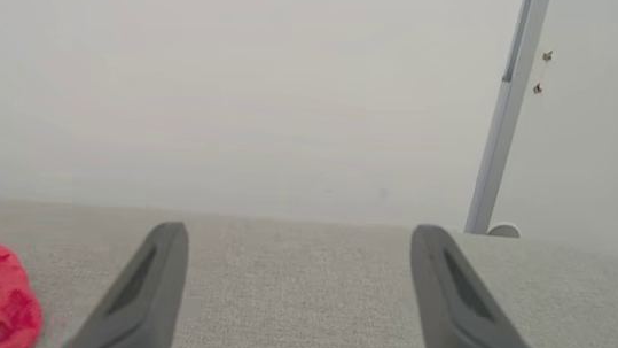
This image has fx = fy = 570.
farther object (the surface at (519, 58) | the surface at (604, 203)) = the surface at (604, 203)
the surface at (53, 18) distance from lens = 55.3 centimetres
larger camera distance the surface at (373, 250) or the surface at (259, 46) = the surface at (259, 46)
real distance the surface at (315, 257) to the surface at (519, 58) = 37.6 centimetres
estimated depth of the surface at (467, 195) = 68.7 centimetres
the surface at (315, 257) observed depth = 42.5 centimetres
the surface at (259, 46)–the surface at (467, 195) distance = 30.4 centimetres
